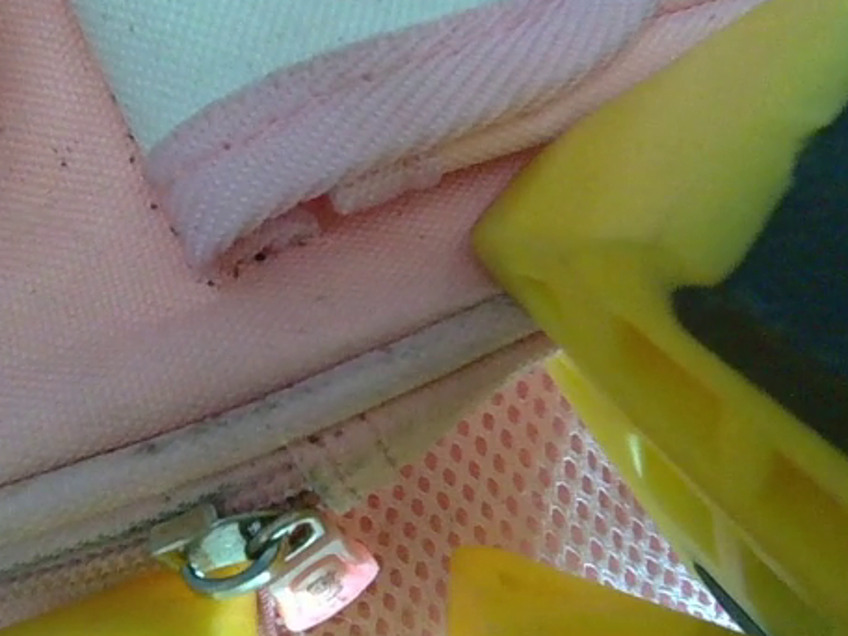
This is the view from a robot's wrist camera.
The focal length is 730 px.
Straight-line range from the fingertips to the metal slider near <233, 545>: 0.9 in.
